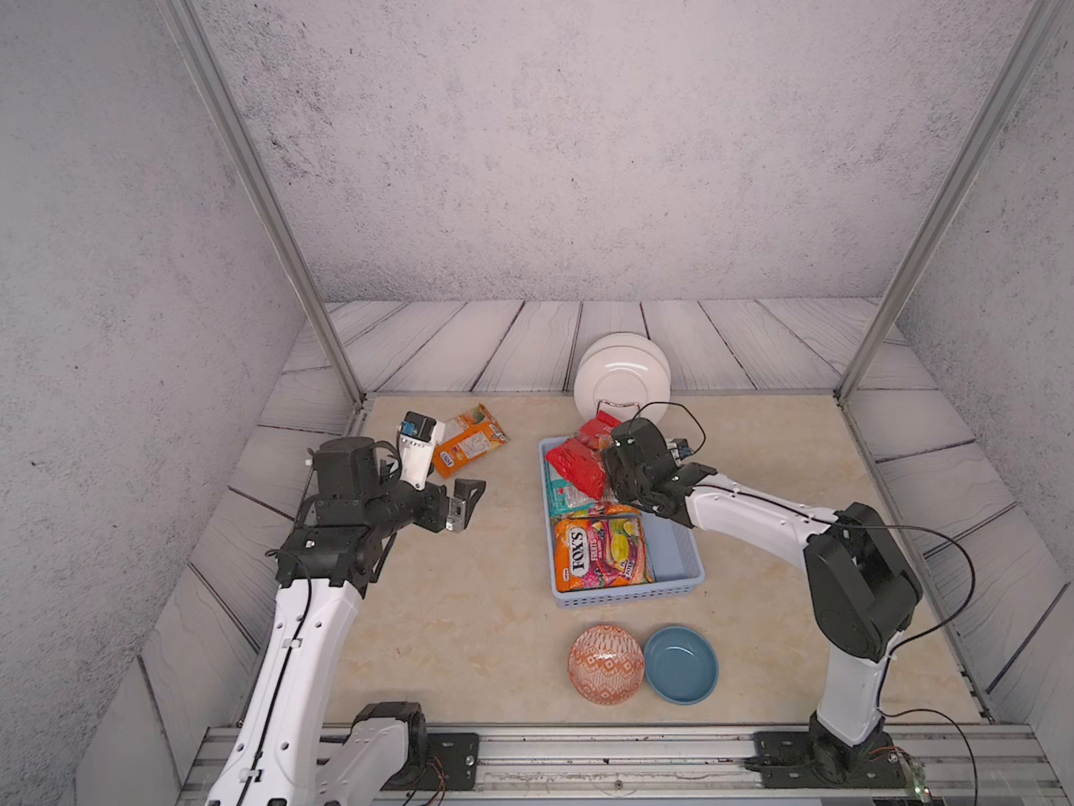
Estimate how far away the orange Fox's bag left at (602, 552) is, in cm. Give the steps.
Endpoints: (600, 517), (605, 586)
Actual span ≈ 12.3 cm
Apparent span = √((605 − 600)² + (586 − 517)²) = 69 px
Focal length ≈ 520 px
Distance from the camera = focal length × actual span / apparent span = 520 × 12.3 / 69 = 92.7 cm
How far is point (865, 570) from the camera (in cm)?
54.1
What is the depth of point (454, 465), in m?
1.085
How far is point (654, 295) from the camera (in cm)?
106.1
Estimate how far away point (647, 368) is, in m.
1.064
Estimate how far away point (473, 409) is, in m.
1.193
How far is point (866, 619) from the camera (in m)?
0.495
